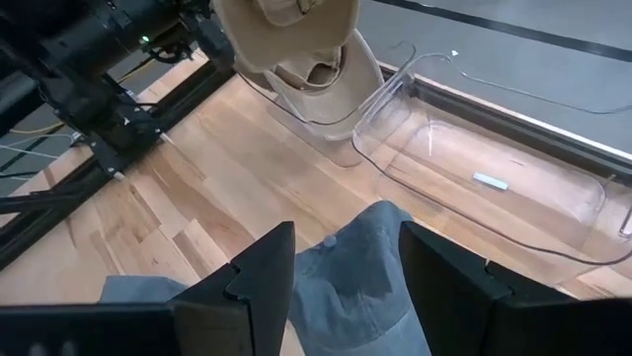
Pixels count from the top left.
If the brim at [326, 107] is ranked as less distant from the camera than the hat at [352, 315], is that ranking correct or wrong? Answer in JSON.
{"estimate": "wrong"}
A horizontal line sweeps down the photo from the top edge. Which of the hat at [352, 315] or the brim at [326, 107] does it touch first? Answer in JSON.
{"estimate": "the brim"}
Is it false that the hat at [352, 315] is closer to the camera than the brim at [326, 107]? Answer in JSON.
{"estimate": "no"}
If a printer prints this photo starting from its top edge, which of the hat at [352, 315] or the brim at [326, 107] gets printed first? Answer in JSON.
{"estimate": "the brim"}
